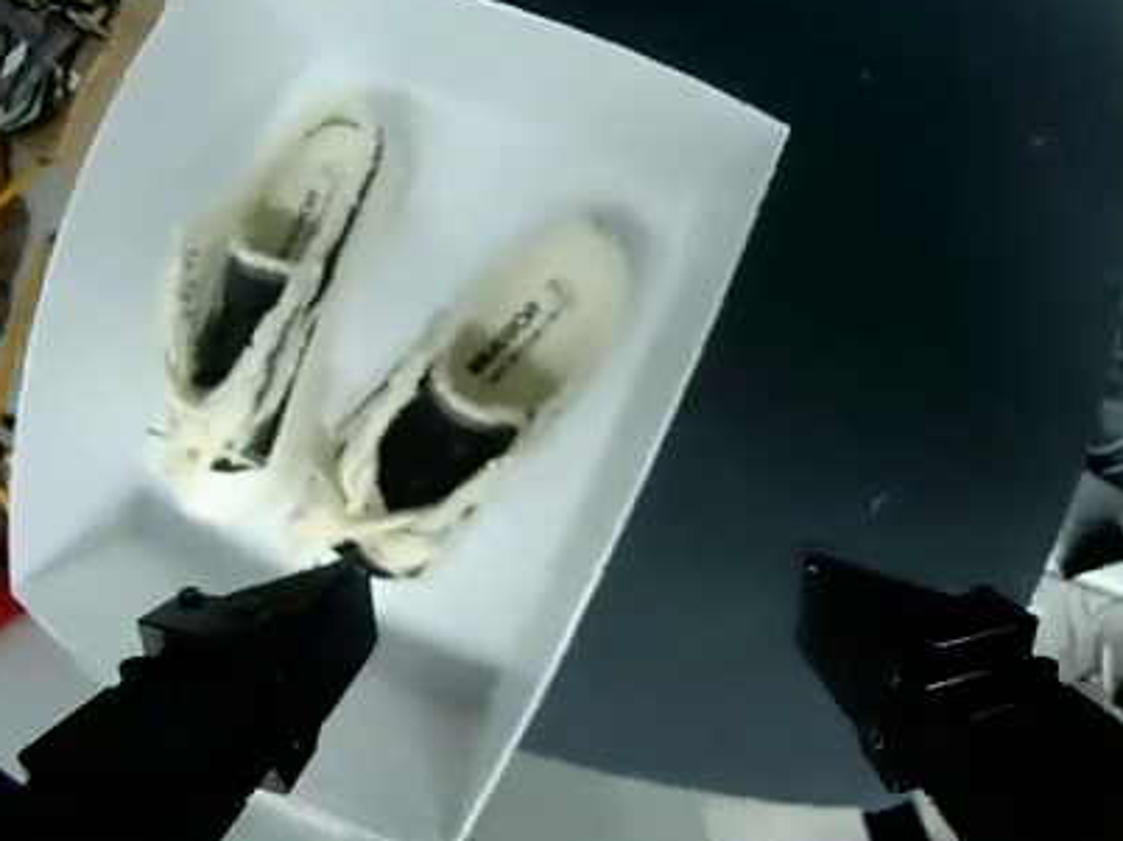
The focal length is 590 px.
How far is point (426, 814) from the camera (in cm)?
24.4
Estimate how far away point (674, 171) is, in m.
0.305
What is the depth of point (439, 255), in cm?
33.8
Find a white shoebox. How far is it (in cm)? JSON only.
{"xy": [520, 121], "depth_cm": 32.7}
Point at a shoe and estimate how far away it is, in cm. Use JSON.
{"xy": [501, 361], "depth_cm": 31.8}
